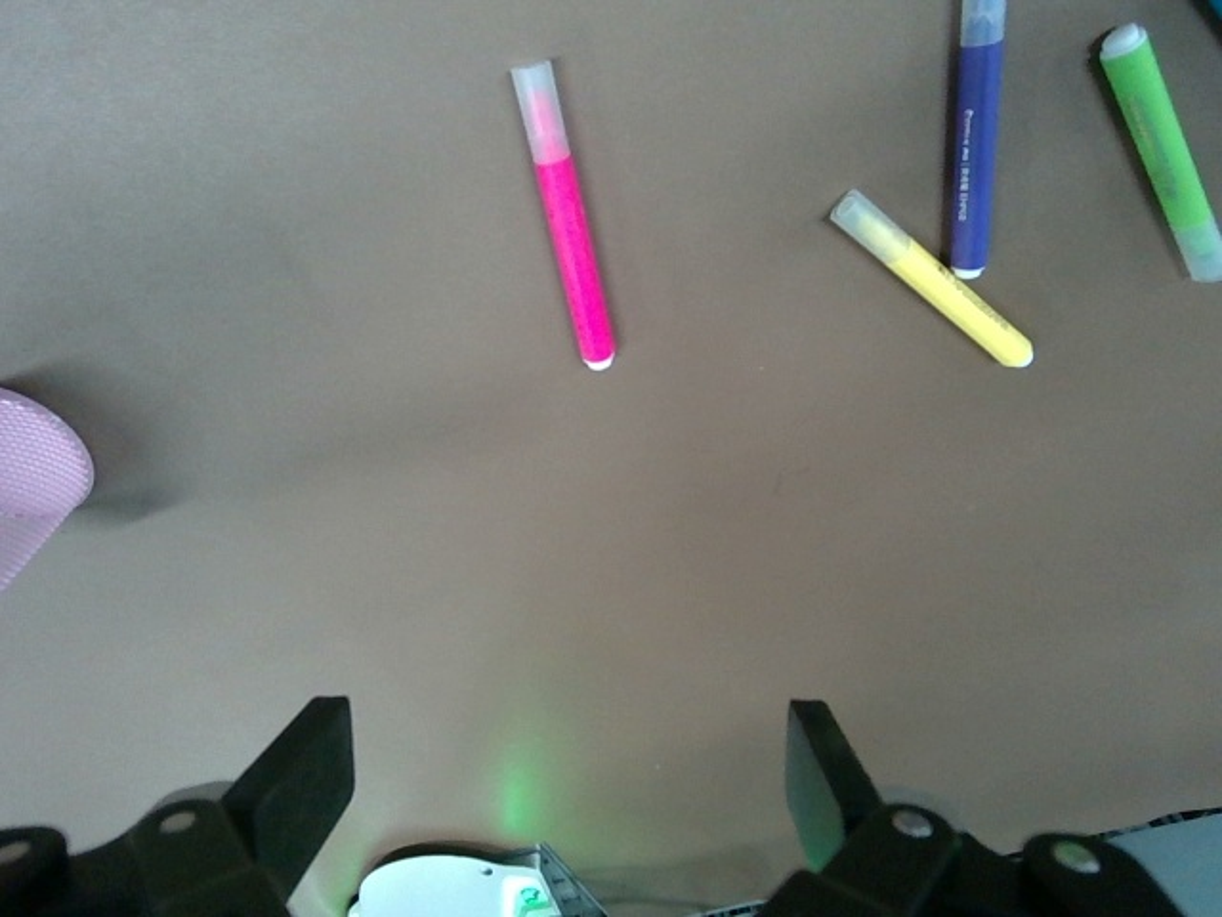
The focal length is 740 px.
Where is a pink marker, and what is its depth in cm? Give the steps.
Pixel: (531, 81)
Edges: (530, 66), (602, 369)
Size in the image = √((602 − 530)² + (369 − 66)²) = 311 px
Real size ≈ 13.0 cm
Depth = focal length × real size ÷ size in the image = 740 × 13.0 ÷ 311 = 30.9 cm
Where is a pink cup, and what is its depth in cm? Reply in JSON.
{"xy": [44, 457], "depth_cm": 35.0}
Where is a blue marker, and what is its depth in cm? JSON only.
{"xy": [982, 33], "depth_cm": 27.6}
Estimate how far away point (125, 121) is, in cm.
28.9
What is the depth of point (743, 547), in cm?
44.1
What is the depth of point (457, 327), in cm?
34.9
